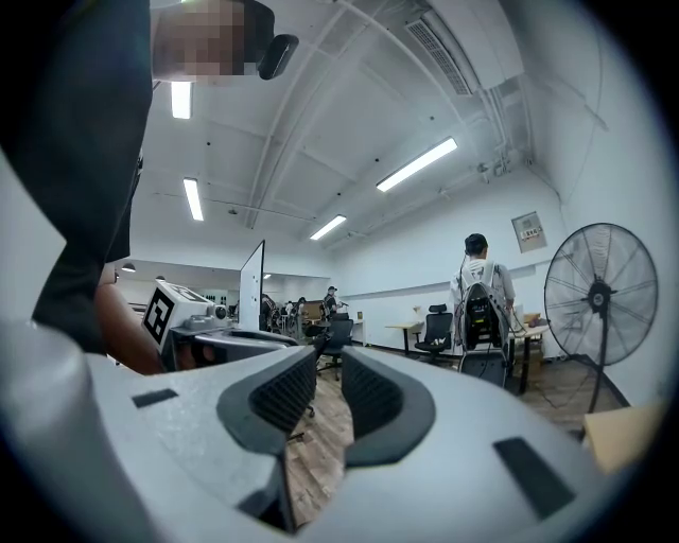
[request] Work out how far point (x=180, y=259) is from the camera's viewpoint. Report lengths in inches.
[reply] I'd estimate 132.7 inches.
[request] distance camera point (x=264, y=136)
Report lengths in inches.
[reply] The camera is 76.8 inches from point (x=264, y=136).
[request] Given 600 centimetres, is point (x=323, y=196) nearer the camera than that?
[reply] yes
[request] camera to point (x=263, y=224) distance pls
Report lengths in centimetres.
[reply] 437.1 centimetres from the camera.
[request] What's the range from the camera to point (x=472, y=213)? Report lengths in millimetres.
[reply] 2267 millimetres.
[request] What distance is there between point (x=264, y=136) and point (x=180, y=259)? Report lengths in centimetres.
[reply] Roughly 374.3 centimetres in a straight line.
